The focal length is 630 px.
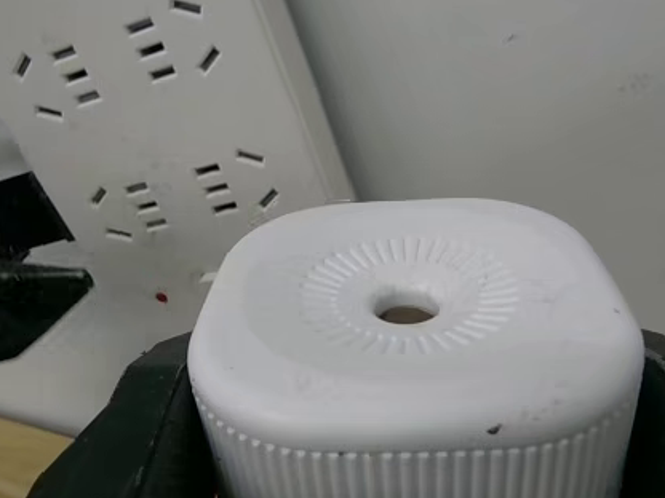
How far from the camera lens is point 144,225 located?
0.21 meters

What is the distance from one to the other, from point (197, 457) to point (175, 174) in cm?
13.5

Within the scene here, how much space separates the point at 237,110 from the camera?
0.598 ft

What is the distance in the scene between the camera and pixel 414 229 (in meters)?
0.10

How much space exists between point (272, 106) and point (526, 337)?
0.13 metres

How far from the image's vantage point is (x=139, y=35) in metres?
0.17

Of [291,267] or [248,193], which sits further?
[248,193]

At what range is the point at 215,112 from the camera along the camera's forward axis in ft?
0.60

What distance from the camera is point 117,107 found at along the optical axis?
18.9 cm

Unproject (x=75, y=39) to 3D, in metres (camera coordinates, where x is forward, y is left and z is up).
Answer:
(0.180, 0.073, 0.059)

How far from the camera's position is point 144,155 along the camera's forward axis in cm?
19.6

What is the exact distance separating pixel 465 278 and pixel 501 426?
30 millimetres

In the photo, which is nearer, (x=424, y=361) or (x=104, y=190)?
(x=424, y=361)

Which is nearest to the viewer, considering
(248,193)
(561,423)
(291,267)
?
(561,423)

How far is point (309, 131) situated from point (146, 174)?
2.21 inches

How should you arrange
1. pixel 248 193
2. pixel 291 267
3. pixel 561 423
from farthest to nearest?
pixel 248 193
pixel 291 267
pixel 561 423

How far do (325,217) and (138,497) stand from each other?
0.184 ft

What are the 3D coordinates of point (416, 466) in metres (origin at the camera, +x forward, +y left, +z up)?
(0.061, -0.008, -0.022)

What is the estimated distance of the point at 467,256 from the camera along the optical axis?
3.59 inches

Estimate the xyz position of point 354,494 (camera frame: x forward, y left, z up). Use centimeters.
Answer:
(6.3, -0.2, -2.5)

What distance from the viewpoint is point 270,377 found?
66mm

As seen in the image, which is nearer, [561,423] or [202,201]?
[561,423]
